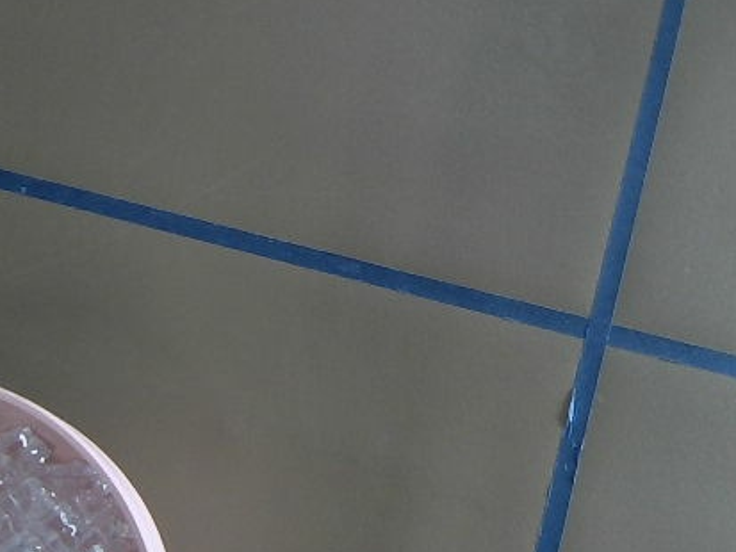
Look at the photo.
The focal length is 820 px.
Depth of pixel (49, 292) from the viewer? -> 406 millimetres
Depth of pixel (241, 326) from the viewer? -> 397 millimetres
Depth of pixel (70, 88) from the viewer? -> 425 millimetres
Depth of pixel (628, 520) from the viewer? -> 369 millimetres
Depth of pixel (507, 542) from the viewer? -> 371 millimetres
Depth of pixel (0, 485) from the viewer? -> 347 millimetres
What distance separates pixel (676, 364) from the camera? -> 380 millimetres
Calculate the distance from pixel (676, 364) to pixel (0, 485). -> 302 millimetres
